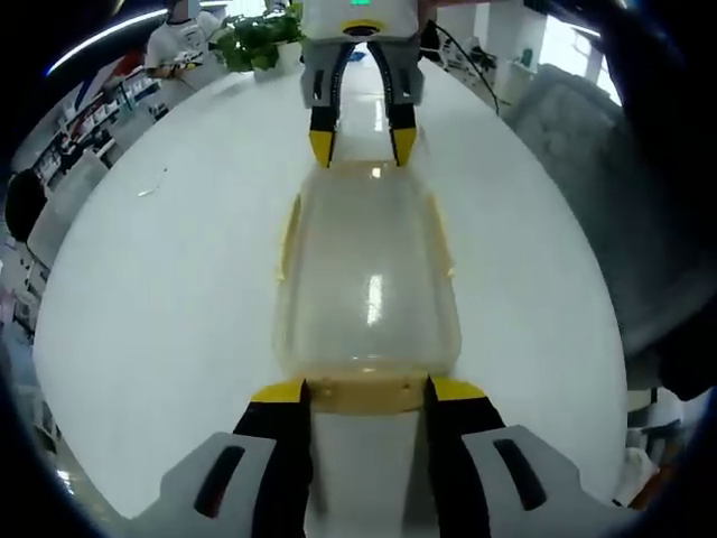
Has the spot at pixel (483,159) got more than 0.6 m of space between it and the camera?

No

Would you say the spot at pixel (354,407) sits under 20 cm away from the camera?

Yes

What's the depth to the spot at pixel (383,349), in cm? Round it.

Roughly 13 cm

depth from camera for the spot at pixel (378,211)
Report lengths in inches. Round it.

Roughly 7 in

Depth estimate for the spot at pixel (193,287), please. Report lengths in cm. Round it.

Roughly 16 cm

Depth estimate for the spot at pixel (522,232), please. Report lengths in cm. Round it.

Roughly 18 cm

